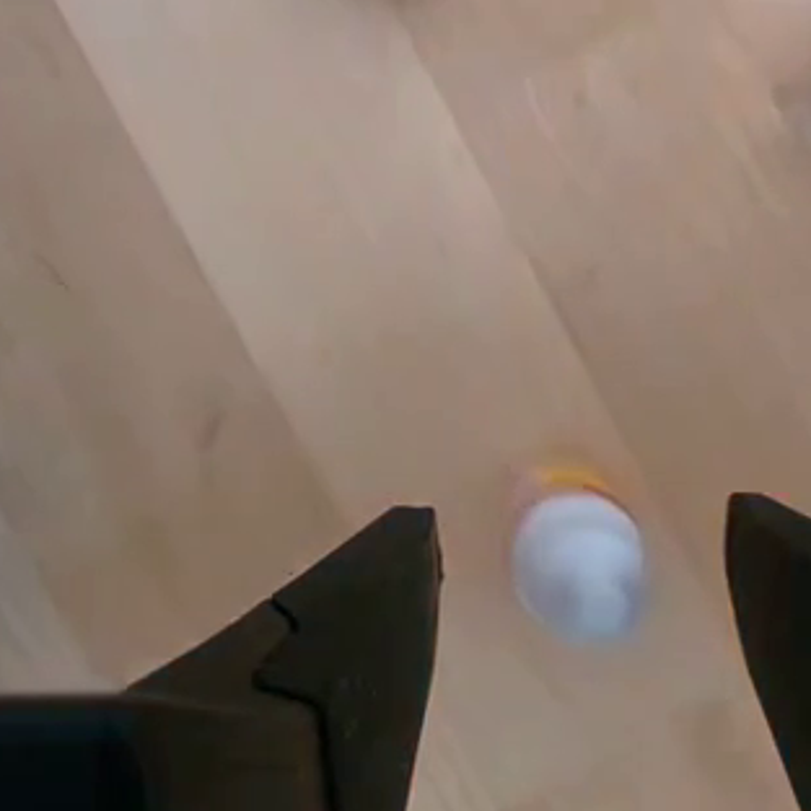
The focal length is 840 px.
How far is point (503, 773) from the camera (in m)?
0.137
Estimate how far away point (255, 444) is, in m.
0.134
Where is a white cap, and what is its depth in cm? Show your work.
Position in the image: (579, 550)
Edges: (579, 493), (579, 641)
Apparent size = 641 - 493 = 148 px
True size ≈ 1.8 cm
Depth = focal length · true size / apparent size = 840 · 1.8 / 148 = 10.2 cm
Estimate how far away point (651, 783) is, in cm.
13.8
